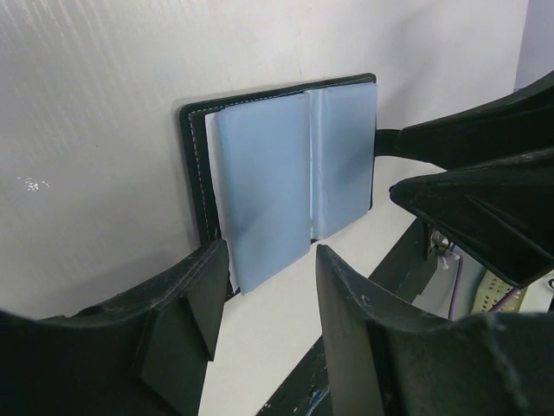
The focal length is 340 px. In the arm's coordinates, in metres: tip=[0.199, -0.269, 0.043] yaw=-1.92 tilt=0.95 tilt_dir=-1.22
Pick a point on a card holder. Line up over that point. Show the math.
Card holder: at (280, 159)
Spot straight below the gripper: (226, 229)
Offset right in the image ≈ 0.037 m
Offset up in the image ≈ 0.030 m
Image right, in the arm's axes = (cos(yaw), sin(yaw)) = (cos(-1.92), sin(-1.92)) = (-0.342, -0.940)
Image up, in the arm's axes = (-sin(yaw), cos(yaw)) = (0.940, -0.342)
Move = offset right × image right + offset up × image up = 0.037 × (-0.342, -0.940) + 0.030 × (0.940, -0.342) = (0.016, -0.045) m
Goal = tip + move = (0.199, -0.269) + (0.016, -0.045) = (0.215, -0.314) m
Distance to move = √(0.016² + (-0.045)²) = 0.048 m
Lined up before moving (within 0.02 m)? 0.048 ≥ 0.02, so no
